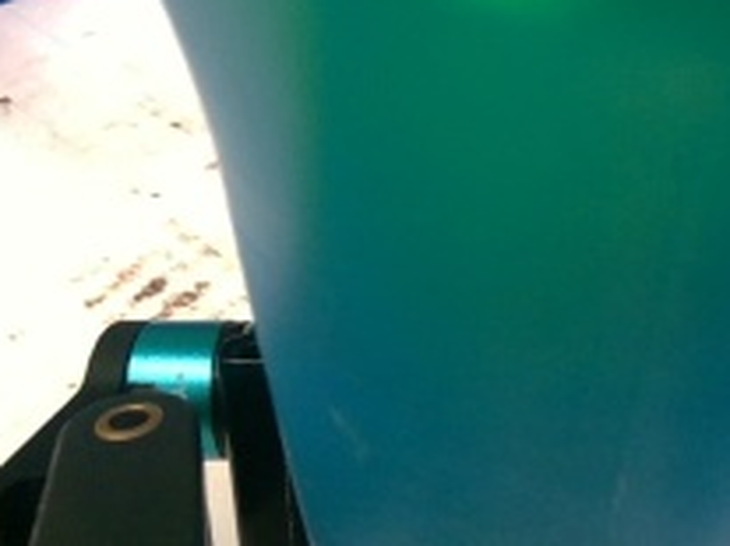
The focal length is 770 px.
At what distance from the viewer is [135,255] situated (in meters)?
0.239

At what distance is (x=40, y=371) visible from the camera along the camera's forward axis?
8.21 inches

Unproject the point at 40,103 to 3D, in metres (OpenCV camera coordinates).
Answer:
(-0.126, -0.067, 0.308)

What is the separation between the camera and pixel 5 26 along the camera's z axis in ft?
1.179

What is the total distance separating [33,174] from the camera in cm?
27.3

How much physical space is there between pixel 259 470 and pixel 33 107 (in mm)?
259

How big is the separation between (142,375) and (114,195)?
0.188 meters

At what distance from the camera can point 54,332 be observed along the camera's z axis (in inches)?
8.60

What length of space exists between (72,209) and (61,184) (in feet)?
0.051

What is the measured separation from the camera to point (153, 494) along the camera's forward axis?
2.51 inches

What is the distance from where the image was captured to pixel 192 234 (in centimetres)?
24.5

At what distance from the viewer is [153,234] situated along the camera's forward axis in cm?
24.6

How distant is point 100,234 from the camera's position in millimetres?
248

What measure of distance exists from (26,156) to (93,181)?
3.2 cm

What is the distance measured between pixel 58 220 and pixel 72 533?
0.696 ft

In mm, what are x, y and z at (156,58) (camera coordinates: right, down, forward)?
(-88, -92, 331)

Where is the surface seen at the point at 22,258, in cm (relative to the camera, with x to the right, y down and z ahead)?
(-10.3, -0.5, 24.2)
